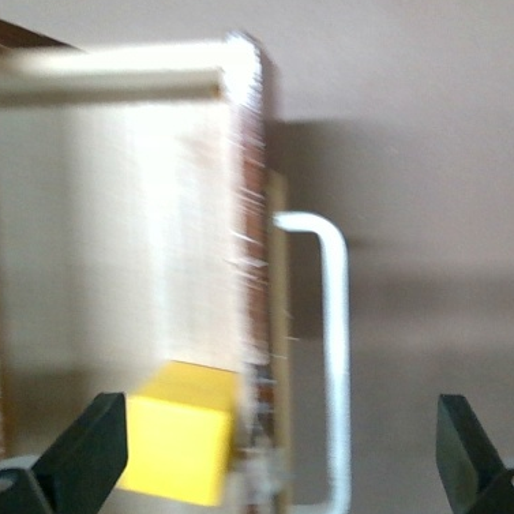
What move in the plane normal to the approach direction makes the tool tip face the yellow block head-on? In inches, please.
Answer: Roughly 2.1 in left and 1.7 in down.
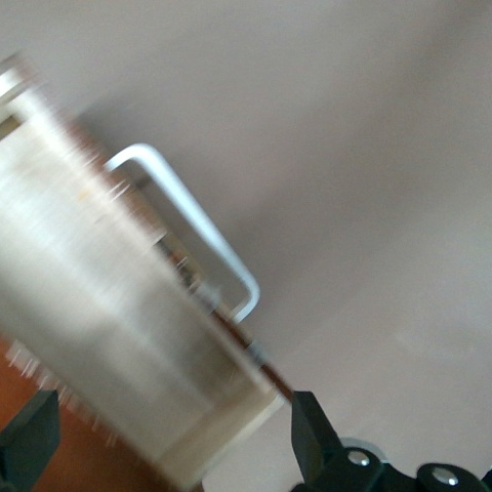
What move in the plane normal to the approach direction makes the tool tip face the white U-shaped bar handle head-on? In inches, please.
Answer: Roughly 1.2 in left and 4.8 in up.
